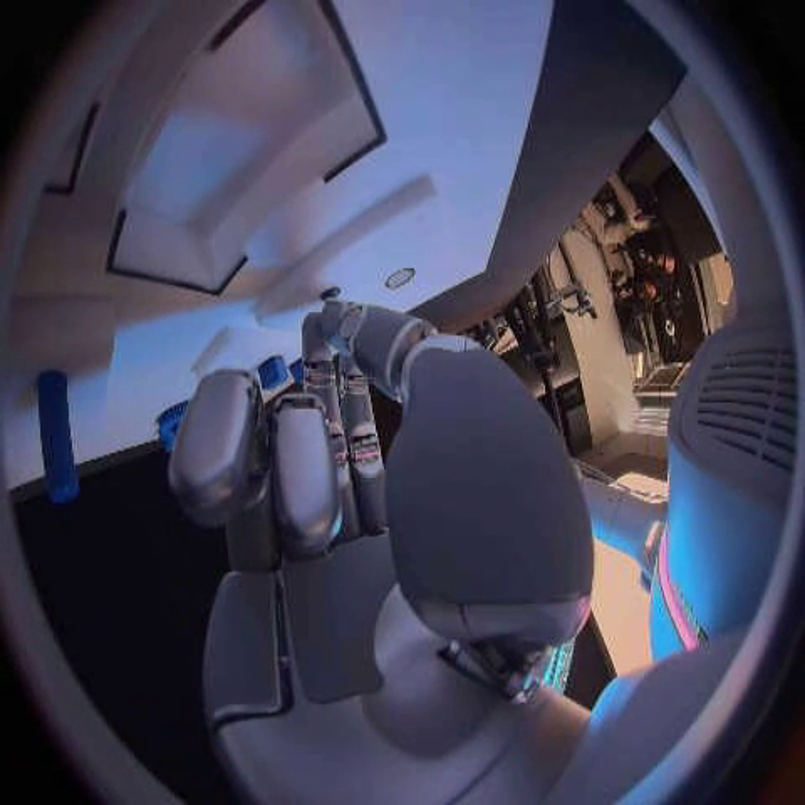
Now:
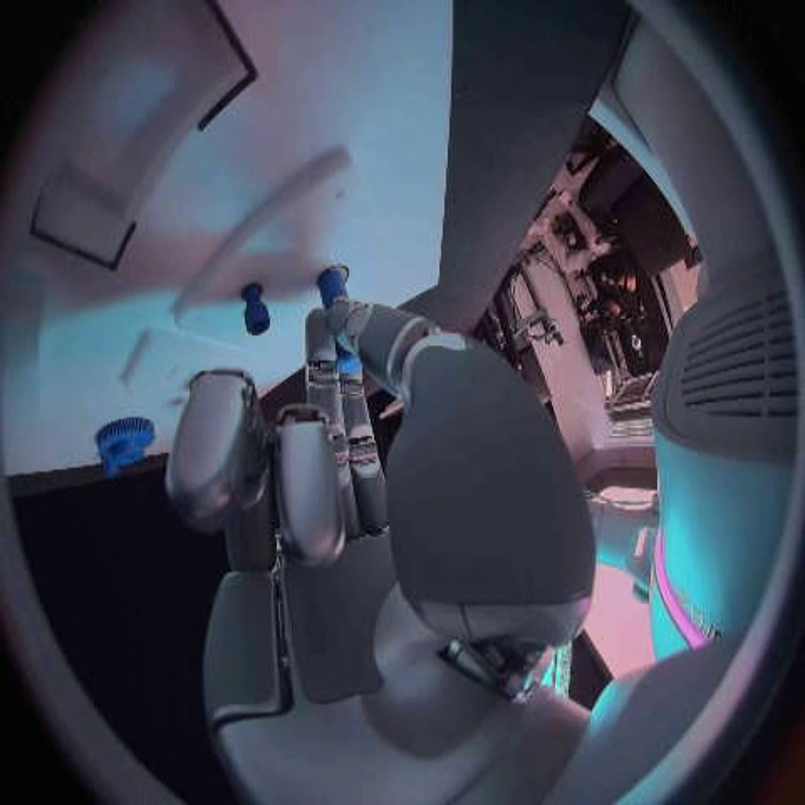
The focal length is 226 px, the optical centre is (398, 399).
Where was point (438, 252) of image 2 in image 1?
[490, 248]
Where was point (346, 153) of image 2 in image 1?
[429, 181]
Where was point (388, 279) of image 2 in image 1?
[443, 272]
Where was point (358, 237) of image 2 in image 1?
[425, 244]
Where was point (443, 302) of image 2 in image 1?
[486, 286]
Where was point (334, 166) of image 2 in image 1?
[420, 195]
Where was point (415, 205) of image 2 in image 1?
[478, 216]
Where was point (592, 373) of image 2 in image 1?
[623, 352]
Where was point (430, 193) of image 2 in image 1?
[493, 206]
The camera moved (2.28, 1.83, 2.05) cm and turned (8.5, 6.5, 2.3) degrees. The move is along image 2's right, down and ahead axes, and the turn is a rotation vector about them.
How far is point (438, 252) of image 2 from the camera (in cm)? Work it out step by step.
In image 1: (490, 248)
Lens distortion: too large to triangulate
Depth by eye ≈ 17.7 cm
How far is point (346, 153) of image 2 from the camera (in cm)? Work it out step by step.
In image 1: (429, 181)
Lens distortion: too large to triangulate
Depth by eye ≈ 7.2 cm
